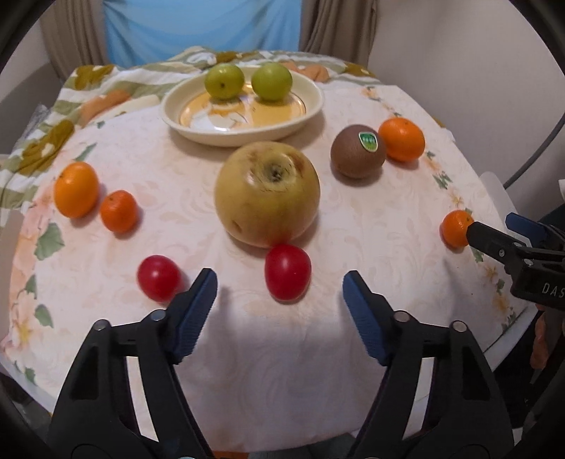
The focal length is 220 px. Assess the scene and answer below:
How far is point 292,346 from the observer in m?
0.119

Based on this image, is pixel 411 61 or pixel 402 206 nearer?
pixel 402 206

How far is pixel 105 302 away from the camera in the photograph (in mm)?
118

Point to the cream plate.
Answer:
[197,127]

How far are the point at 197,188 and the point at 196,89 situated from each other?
0.187 meters

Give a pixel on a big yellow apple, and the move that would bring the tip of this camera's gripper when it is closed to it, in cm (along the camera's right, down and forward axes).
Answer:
[267,192], offset (-0.7, -4.7, -1.3)

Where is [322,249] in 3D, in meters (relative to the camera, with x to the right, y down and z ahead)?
(0.030, 0.025, 0.159)

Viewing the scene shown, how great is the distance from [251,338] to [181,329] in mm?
69

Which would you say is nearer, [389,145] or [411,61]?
[389,145]

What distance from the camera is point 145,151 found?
20.9 centimetres

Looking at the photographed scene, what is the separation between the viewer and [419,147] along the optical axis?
0.198 m

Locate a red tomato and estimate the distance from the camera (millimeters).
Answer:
(287,272), 124 millimeters

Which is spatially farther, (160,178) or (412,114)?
(412,114)

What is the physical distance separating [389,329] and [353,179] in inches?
6.30

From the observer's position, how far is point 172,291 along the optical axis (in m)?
0.119

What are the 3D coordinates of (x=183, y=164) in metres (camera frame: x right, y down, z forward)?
(-0.099, -0.052, 0.199)

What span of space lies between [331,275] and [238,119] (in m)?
0.199

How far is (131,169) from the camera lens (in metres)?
0.193

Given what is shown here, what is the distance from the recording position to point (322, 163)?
8.28 inches

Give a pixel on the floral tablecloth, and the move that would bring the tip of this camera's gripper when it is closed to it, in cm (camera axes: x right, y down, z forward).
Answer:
[370, 219], offset (7.7, -3.2, 4.7)

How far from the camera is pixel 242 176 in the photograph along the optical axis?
0.389 feet
